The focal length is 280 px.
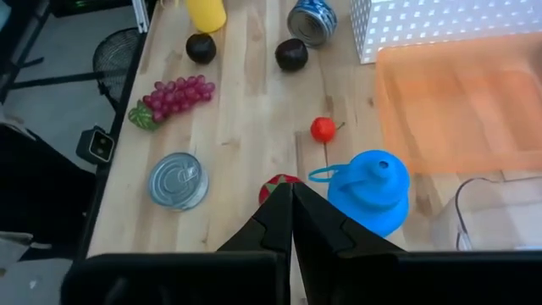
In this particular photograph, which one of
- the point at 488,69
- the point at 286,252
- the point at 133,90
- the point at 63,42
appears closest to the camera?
the point at 286,252

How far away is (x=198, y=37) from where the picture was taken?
514 millimetres

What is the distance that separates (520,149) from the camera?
37.8 cm

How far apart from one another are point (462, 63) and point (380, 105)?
0.506 feet

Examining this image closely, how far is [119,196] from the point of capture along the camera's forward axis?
0.444m

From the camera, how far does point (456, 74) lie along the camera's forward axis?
44.8 centimetres

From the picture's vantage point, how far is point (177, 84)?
1.581 feet

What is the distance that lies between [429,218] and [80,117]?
1.971 metres

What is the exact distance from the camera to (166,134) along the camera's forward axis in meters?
0.485

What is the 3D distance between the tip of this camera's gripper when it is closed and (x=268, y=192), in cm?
23.7

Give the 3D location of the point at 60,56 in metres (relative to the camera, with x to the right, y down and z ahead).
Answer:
(-1.567, -0.707, 2.043)

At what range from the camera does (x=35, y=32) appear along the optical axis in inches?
86.98

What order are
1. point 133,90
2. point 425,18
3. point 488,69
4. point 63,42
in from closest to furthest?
point 425,18, point 488,69, point 133,90, point 63,42

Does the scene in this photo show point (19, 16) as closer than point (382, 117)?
No

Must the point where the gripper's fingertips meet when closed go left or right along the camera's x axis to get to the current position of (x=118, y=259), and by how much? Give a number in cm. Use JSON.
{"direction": "left", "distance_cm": 3.0}

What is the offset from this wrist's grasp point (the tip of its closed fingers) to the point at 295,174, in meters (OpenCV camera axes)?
(0.029, 0.018, 0.304)

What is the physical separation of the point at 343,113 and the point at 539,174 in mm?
268

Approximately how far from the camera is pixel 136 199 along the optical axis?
437 mm

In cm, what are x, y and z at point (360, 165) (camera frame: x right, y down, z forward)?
(6.9, 1.1, 21.0)

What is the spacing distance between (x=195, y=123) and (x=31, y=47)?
2.520m

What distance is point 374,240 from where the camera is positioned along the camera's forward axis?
64 millimetres

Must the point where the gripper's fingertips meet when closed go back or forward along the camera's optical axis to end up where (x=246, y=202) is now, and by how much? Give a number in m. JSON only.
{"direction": "forward", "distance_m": 0.297}

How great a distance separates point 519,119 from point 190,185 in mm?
487

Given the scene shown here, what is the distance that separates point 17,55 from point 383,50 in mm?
2737

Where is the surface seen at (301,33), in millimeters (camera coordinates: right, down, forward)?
(57, -214, 502)

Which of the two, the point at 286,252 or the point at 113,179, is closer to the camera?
the point at 286,252

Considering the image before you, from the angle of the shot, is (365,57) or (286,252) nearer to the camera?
(286,252)
